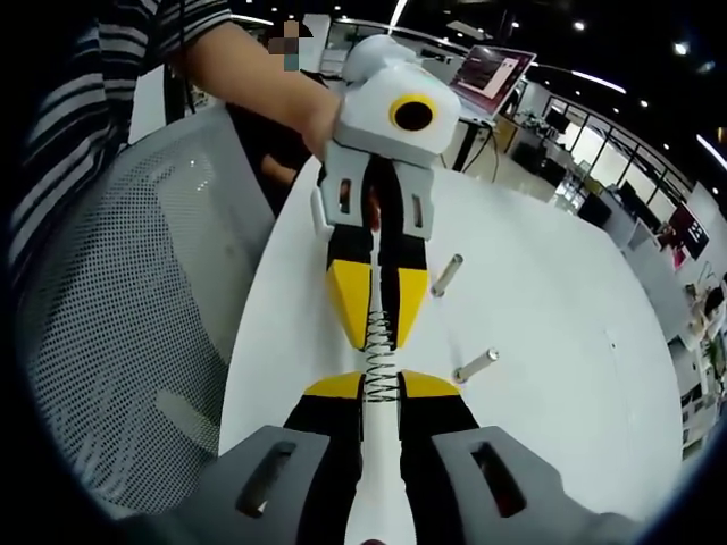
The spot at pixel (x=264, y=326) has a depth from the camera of 20.3 centimeters.
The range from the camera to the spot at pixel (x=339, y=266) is 12.6 centimeters.
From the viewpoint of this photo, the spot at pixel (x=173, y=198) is 15.4 centimeters away.
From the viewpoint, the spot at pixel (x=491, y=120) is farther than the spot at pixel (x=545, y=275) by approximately 11.0 centimeters.
